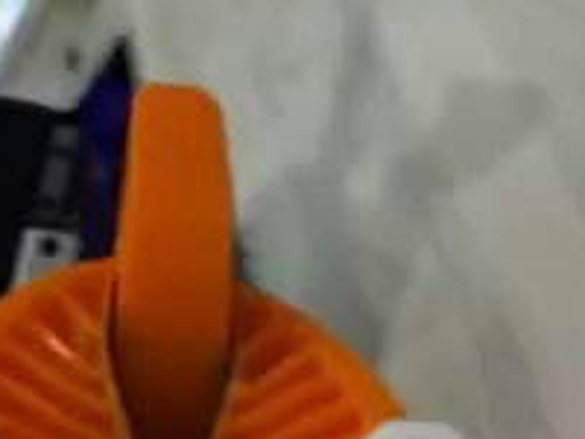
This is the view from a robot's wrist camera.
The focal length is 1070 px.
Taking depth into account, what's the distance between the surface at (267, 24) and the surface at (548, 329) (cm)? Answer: Approx. 28.4cm
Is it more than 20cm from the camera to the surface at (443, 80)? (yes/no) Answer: Yes
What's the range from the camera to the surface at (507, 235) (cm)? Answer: Approx. 38.1cm
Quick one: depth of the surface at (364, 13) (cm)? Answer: Approx. 49.4cm
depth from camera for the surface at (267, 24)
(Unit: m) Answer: Approx. 0.584m
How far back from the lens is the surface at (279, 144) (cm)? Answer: Approx. 55.1cm
